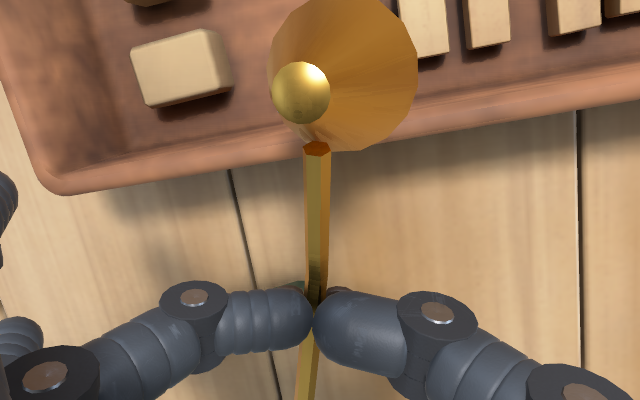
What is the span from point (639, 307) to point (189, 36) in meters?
0.257

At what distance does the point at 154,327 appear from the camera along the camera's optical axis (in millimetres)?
96

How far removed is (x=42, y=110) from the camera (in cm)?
18.1

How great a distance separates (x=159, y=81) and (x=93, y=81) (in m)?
0.038

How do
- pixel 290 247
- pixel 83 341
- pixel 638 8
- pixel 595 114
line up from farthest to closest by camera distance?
pixel 83 341 → pixel 290 247 → pixel 595 114 → pixel 638 8

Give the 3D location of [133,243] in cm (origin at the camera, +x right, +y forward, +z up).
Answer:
(-11.0, 26.5, -2.6)

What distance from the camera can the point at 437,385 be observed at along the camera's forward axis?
9.8 cm

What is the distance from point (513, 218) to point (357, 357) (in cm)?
15.3

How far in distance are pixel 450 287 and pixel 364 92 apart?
186 millimetres

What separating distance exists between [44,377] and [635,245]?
0.820 ft

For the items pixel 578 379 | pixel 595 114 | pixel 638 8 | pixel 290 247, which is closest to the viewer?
pixel 578 379

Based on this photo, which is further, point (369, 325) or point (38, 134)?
point (38, 134)

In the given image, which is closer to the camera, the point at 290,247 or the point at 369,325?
the point at 369,325

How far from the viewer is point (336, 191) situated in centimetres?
23.7

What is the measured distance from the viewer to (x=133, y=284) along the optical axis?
0.274 meters

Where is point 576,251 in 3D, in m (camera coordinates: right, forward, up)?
(0.130, 0.228, -0.026)

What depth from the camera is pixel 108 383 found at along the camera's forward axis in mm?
84

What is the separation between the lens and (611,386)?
0.292 feet

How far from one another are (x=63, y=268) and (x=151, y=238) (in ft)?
0.215

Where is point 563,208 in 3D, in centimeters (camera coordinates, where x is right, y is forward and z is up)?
(12.1, 22.2, -0.4)

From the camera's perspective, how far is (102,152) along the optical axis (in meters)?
0.214

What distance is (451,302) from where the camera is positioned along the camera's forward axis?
0.113m

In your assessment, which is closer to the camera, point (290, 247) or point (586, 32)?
point (586, 32)
